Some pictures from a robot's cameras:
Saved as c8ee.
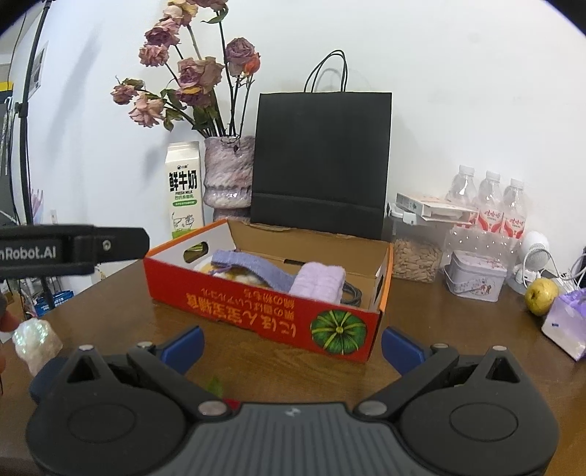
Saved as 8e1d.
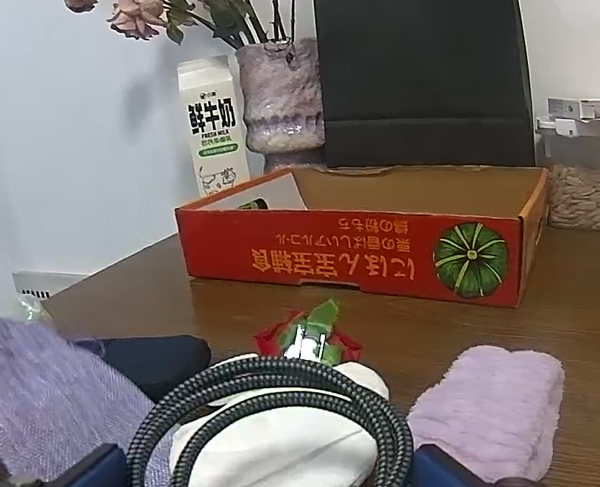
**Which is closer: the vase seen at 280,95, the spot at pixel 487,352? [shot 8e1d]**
The spot at pixel 487,352.

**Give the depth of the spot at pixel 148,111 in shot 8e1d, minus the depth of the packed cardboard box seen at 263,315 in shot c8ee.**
65.7cm.

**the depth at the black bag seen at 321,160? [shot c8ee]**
~45.2cm.

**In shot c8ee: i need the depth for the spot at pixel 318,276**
~32.3cm.

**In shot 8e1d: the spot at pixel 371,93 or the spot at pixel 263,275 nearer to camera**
The spot at pixel 263,275.

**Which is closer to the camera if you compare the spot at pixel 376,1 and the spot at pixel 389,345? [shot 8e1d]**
The spot at pixel 389,345.

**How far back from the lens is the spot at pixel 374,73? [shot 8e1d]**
~64.0cm.

